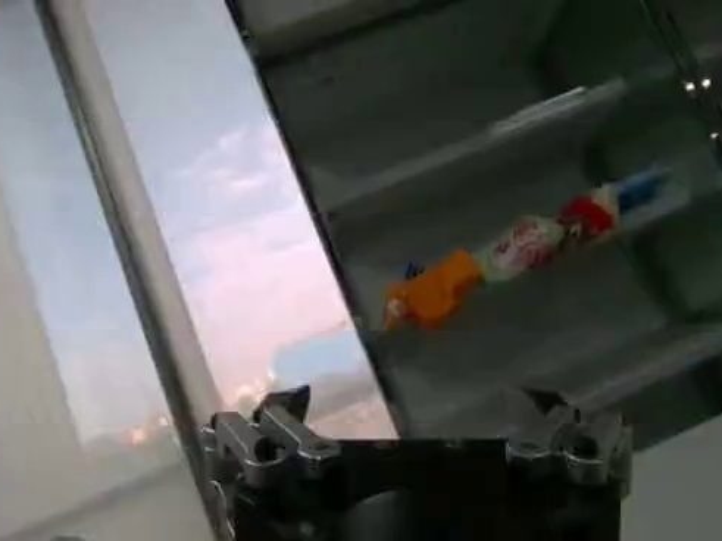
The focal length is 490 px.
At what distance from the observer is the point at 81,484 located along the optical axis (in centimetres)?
169.1

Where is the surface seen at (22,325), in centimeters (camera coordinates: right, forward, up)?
(-120.8, 177.1, -19.8)

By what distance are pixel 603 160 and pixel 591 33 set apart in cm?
39.4

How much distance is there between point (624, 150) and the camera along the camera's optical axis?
1446mm

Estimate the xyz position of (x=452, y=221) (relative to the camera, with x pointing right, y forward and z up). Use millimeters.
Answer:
(300, 1583, 161)

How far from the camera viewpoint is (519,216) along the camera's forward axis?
1.583 metres

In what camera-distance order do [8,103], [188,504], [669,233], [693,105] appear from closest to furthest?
[693,105] < [669,233] < [188,504] < [8,103]

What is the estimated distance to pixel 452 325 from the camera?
4.897ft

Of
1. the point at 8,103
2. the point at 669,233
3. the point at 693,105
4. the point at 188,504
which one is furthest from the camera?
the point at 8,103

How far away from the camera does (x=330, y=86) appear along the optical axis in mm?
1437

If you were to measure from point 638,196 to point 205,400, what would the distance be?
1.496m

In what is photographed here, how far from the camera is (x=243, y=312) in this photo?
1734 millimetres

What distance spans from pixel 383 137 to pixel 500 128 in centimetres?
49.5

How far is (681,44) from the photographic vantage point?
1120 mm

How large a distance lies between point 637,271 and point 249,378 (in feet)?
4.393

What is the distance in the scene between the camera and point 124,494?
168.3 cm

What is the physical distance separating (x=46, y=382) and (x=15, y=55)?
1256 mm

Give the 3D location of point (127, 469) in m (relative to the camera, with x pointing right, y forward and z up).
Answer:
(-0.808, 1.694, -0.690)

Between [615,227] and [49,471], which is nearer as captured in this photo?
[615,227]

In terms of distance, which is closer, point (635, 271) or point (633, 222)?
point (633, 222)

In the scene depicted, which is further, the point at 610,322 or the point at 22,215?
the point at 22,215

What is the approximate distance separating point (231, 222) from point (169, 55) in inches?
27.88

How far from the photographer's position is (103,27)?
191.7 centimetres
